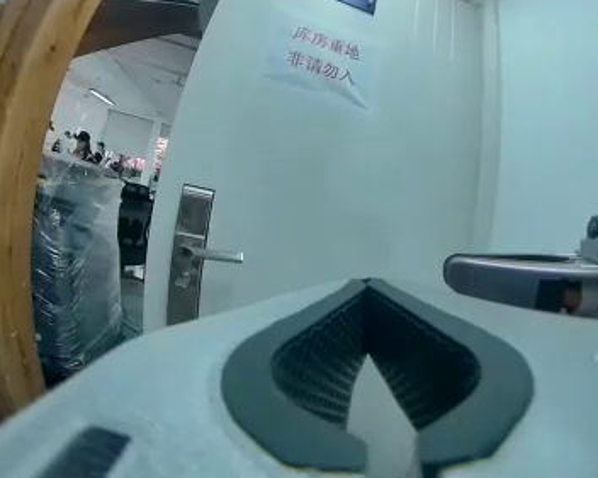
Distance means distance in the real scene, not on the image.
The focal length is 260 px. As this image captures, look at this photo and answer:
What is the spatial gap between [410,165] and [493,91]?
16.91 inches

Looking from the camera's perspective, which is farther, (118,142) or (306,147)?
(118,142)

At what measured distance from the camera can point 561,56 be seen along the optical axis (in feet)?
1.144

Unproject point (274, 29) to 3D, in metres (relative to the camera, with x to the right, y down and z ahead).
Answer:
(-0.086, -0.505, 0.505)

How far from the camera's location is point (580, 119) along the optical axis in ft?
1.159

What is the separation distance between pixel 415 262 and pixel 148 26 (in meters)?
1.541

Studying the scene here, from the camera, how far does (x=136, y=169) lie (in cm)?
397.0

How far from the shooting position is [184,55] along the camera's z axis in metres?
2.273

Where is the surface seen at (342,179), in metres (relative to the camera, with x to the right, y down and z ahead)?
(0.105, -0.144, 0.617)

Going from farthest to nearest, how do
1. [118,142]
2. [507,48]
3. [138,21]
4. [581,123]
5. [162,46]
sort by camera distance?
[118,142]
[162,46]
[138,21]
[507,48]
[581,123]

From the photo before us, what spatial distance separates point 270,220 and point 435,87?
61.8 centimetres

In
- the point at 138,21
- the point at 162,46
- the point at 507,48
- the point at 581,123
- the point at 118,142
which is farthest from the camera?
the point at 118,142

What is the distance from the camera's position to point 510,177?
57.6cm

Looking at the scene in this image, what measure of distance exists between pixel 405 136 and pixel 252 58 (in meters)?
0.455

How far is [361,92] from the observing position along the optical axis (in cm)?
57.4

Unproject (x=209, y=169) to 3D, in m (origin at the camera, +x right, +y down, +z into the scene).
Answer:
(-0.205, -0.148, 0.565)

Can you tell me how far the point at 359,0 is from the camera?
507 mm

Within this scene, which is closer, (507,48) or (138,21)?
(507,48)

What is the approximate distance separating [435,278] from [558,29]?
2.827 feet

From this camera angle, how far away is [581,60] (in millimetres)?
299

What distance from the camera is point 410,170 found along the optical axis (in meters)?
0.642

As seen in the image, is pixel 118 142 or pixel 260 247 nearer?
pixel 260 247

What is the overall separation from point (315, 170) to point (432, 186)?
352 millimetres
